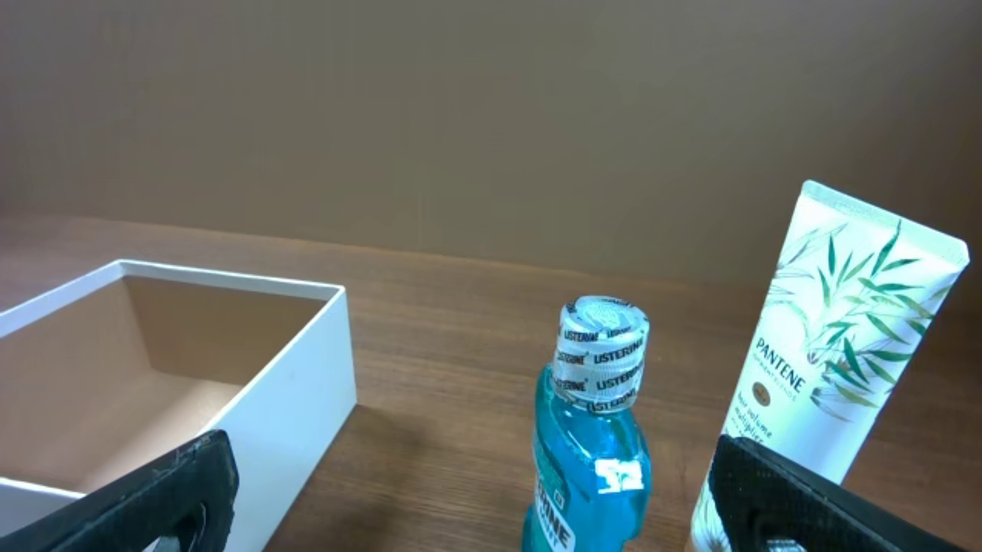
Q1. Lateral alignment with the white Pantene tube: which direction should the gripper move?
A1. right

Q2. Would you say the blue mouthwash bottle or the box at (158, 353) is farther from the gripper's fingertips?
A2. box

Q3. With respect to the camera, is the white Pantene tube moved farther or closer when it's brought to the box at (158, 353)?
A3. farther

